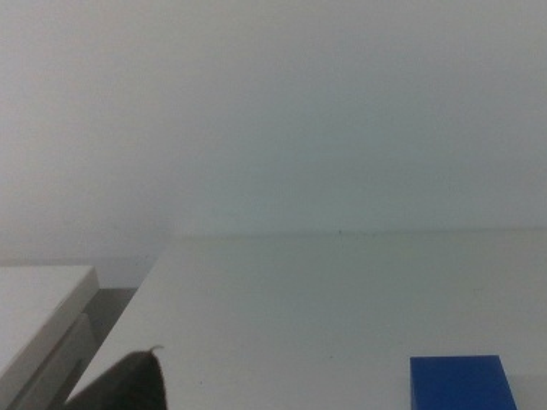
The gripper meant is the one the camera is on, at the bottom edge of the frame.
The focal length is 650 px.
State the gripper-frame displacement from the fingertips to the blue cube.
right 2.2 in, down 5.0 in and forward 6.6 in
